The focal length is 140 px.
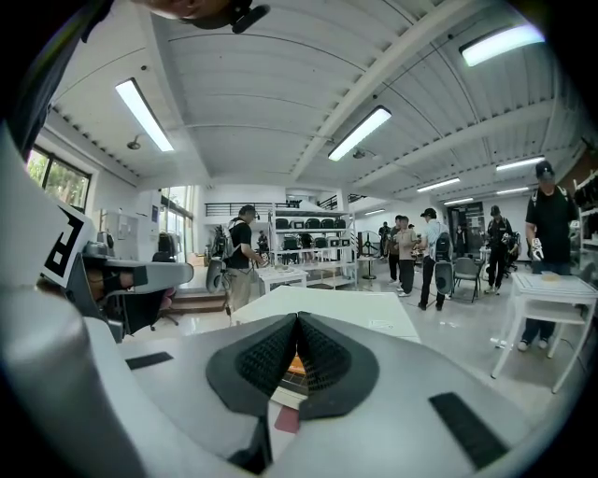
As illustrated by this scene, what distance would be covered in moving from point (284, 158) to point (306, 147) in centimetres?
51.8

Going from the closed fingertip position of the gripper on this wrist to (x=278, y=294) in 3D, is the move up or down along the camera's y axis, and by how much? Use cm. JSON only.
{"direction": "down", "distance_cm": 13.4}

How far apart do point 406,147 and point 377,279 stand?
3.434 meters

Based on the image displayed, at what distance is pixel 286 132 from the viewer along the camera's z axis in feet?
6.198

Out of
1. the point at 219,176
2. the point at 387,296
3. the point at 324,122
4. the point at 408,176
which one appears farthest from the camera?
the point at 408,176

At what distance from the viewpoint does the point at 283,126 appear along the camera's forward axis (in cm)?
176.4

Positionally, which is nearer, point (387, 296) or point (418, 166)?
point (387, 296)

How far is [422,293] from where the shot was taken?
6.389 feet

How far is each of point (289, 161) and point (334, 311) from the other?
310.8 centimetres

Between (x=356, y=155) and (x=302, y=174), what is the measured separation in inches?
66.03

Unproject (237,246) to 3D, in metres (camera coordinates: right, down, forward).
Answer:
(-0.761, 0.055, 1.655)

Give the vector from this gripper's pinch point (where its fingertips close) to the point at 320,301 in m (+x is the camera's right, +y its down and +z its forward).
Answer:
(0.071, 0.134, 0.312)

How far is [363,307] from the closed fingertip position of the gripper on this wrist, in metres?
0.331

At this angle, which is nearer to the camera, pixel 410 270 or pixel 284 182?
pixel 410 270

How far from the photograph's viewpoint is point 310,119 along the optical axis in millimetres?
1659

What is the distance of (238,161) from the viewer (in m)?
2.555

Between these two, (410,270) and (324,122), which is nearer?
(324,122)

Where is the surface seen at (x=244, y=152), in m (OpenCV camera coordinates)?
(-1.030, -1.666, 2.275)

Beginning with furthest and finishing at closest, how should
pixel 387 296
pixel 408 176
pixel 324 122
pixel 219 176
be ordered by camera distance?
pixel 408 176 > pixel 219 176 > pixel 324 122 > pixel 387 296

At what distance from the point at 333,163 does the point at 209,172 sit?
278.9 cm

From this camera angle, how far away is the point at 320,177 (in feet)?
11.789

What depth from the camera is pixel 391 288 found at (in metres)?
2.966

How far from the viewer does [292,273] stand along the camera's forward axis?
6.315 ft

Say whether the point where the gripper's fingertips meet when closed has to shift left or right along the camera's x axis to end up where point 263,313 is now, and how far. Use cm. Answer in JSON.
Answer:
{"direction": "left", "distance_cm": 8.9}

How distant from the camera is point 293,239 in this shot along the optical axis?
9.392 feet

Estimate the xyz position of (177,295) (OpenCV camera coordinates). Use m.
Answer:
(-2.319, 1.025, 2.069)

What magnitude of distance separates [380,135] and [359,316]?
285.6 cm
